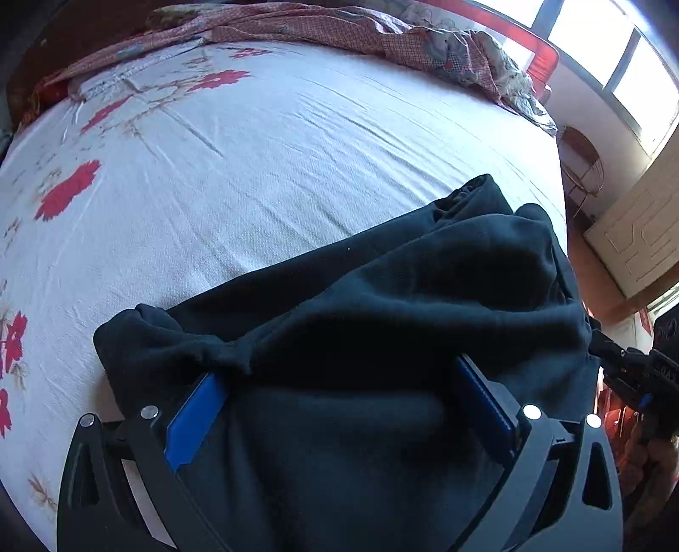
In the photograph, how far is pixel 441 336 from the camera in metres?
0.107

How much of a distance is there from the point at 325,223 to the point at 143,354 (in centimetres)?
13.4

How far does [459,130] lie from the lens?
1.009ft

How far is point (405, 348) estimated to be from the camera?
107 mm

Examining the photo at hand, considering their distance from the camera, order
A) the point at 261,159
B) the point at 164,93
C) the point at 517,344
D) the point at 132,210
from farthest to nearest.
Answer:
1. the point at 164,93
2. the point at 261,159
3. the point at 132,210
4. the point at 517,344

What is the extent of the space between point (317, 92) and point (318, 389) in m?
0.353

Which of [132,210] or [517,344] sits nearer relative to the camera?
[517,344]

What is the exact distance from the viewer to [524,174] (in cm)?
30.0

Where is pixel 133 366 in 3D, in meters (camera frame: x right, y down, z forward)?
(-0.101, 0.040, 0.093)

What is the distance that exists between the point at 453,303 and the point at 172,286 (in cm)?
15.0

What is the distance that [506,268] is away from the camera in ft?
0.383

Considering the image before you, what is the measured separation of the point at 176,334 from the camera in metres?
0.108

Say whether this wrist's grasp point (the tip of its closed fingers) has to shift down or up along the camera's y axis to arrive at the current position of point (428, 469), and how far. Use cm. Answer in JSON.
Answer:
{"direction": "down", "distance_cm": 4.4}

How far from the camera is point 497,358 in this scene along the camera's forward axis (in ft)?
0.371

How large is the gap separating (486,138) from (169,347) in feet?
1.543

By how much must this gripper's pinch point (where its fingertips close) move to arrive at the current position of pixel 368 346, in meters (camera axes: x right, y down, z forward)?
(0.012, -0.010, -0.025)

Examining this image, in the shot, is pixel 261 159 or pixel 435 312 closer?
pixel 435 312

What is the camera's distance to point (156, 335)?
0.342 feet

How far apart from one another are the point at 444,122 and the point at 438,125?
1.13 inches

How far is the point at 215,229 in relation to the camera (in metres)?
0.151

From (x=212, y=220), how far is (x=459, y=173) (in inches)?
9.42

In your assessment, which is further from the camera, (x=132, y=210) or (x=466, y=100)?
(x=466, y=100)

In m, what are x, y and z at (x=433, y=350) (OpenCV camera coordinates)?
(0.041, 0.028, 0.108)

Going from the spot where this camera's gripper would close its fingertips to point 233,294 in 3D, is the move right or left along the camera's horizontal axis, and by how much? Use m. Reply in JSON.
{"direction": "left", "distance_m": 0.057}

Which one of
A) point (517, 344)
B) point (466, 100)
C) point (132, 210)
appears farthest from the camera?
point (466, 100)

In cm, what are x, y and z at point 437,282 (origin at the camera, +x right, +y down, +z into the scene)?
(4.5, -0.1, 11.5)

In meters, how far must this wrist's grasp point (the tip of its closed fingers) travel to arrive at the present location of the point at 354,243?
0.065
